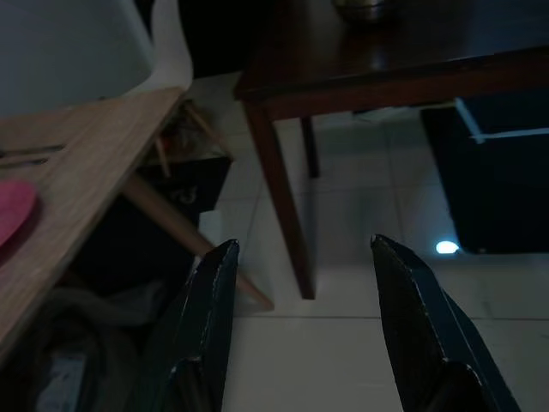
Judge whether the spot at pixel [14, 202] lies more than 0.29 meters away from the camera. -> yes
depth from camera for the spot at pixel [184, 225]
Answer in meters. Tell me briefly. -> Roughly 0.719 meters from the viewpoint.
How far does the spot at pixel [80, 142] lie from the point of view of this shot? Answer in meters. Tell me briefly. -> About 0.516 meters.
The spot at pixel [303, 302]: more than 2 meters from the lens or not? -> no
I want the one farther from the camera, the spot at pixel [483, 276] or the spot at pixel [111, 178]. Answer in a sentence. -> I think the spot at pixel [483, 276].
